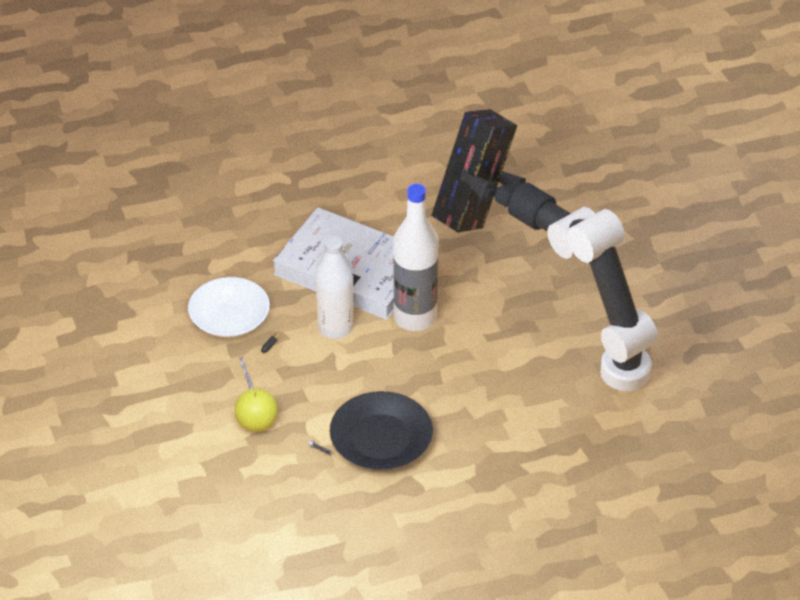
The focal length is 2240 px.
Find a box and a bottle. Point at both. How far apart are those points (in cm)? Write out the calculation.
Box: pixel (478, 160), depth ~ 389.3 cm
Bottle: pixel (415, 266), depth ~ 379.8 cm
Difference in the image plane ~ 21.6 cm
Depth difference = 389.3 - 379.8 = 9.5 cm
Straight-line distance = sqrt(difference in the image plane**2 + depth difference**2) = sqrt(21.6**2 + 9.5**2) = 23.6 cm
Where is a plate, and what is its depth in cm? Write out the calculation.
Position in the image: (381, 430)
Edges: (329, 430), (432, 430)
Size in the image = 432 - 329 = 103 px
Real size ~ 17.1 cm
Depth = focal length * real size / size in the image = 2240 * 17.1 / 103 = 371.9 cm
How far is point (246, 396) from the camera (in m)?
3.717
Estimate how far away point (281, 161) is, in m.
4.218
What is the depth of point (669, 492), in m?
3.660
